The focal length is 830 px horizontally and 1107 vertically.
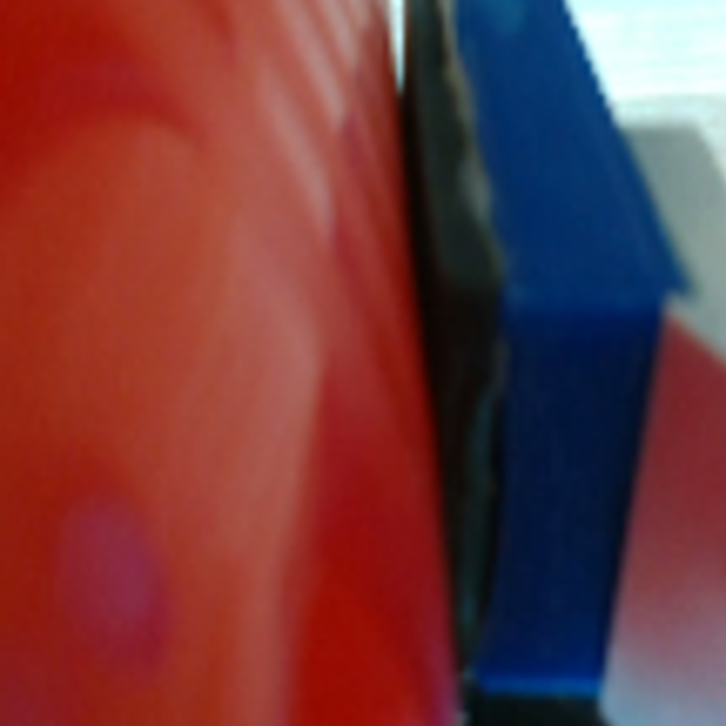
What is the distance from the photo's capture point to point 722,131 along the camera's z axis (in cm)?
43.1

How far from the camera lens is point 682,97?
1.390 ft

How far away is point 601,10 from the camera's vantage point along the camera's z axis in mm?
405

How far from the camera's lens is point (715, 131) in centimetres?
43.0

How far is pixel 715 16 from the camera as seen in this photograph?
401mm
